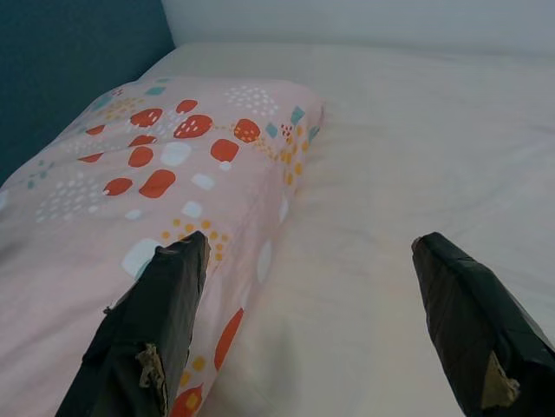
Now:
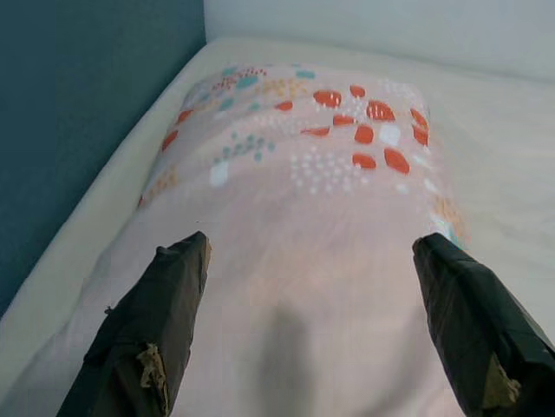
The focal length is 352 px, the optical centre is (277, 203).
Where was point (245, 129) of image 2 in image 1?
[51, 156]
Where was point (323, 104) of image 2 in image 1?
[137, 124]
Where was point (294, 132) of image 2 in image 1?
[85, 157]
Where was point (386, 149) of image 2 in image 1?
[156, 172]
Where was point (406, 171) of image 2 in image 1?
[158, 195]
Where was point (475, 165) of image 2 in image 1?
[386, 167]
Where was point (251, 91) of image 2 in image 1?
[94, 114]
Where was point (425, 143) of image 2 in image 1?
[228, 158]
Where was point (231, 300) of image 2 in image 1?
out of view
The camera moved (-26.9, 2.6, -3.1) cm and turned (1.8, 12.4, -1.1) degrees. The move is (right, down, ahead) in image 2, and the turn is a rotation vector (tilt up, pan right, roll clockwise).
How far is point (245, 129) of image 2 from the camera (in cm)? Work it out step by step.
Match in image 1: (51, 156)
Lens distortion: small
Without the rotation = (51, 156) rotated by (-1.8, -12.4, 1.1) degrees = (-74, 153)
Shift in x = -74 - 245 = -319 px
Pixels from centre = -74 - 277 = -351 px
Depth = (focal length × move right - pixels from centre × move ahead) / shift = (352 × (-26.9) - (-351) × (-3.1)) / (-319) = (-9468.8 - 1088.1) / (-319) = -10556.9 / (-319) = 33.1 cm
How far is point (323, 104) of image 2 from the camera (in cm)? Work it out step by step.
Match in image 1: (137, 124)
Lens distortion: small
Without the rotation = (137, 124) rotated by (-1.8, -12.4, 1.1) degrees = (42, 123)
Shift in x = 42 - 323 = -281 px
Pixels from centre = 42 - 277 = -235 px
Depth = (focal length × move right - pixels from centre × move ahead) / shift = (352 × (-26.9) - (-235) × (-3.1)) / (-281) = (-9468.8 - 728.5) / (-281) = -10197.3 / (-281) = 36.3 cm
